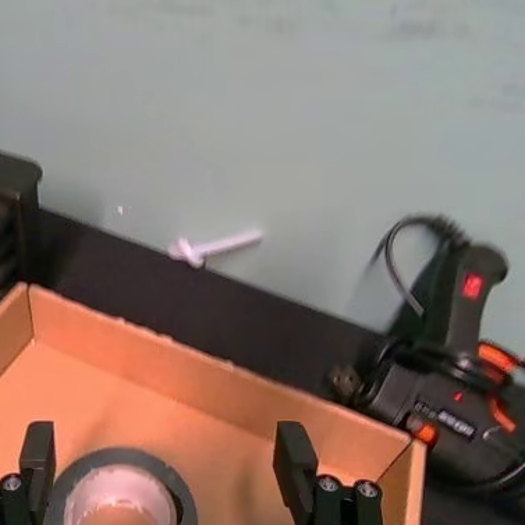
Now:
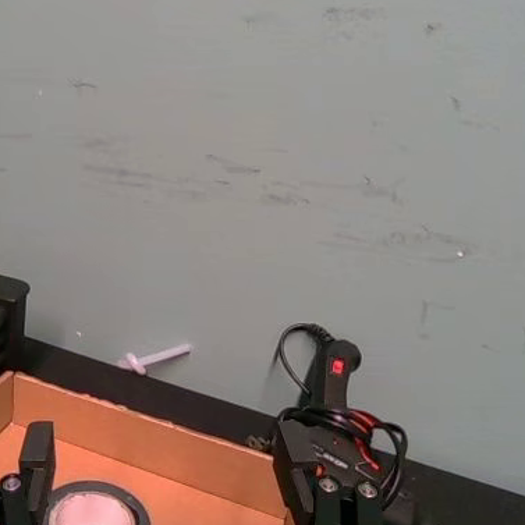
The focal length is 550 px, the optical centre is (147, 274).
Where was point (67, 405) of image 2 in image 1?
[97, 332]
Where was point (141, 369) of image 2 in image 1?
[197, 260]
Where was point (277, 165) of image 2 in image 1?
out of view
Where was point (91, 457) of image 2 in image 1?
[126, 392]
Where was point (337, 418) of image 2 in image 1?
[462, 364]
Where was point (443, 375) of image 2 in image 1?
out of view
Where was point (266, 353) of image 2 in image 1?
[364, 250]
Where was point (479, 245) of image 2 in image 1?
out of view
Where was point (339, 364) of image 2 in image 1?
[475, 282]
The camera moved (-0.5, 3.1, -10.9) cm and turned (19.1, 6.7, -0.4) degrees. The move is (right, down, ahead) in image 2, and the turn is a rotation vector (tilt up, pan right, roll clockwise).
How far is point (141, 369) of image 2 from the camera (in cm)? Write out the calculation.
In image 1: (197, 260)
Lens distortion: small
Without the rotation = (197, 260) rotated by (-19.1, -6.7, 0.4) degrees = (132, 449)
Shift in y = 449 - 369 = 80 px
Pixels from centre = 449 - 274 = 175 px
Depth = (focal length * move down - pixels from centre * move ahead) / shift = (550 * 3.1 - 175 * (-10.9)) / 80 = (1705 - (-1907.5)) / 80 = 3612.5 / 80 = 45.2 cm
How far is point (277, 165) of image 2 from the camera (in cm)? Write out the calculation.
In image 1: out of view, so can't triangulate
Estimated depth: about 37.0 cm
